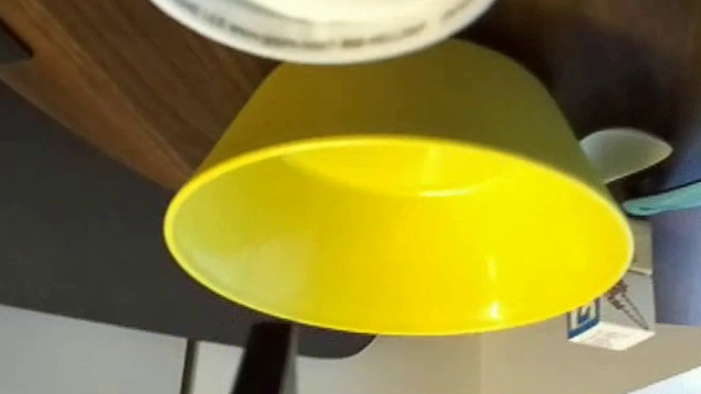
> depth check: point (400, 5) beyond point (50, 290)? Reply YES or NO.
NO
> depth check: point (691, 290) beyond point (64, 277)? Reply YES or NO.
NO
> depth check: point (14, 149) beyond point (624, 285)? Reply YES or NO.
YES
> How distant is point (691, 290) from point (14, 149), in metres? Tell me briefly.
It comes to 1.12 m.
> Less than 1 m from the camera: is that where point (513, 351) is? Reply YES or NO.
NO
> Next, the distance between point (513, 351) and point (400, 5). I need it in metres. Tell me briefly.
1.68 m or so.
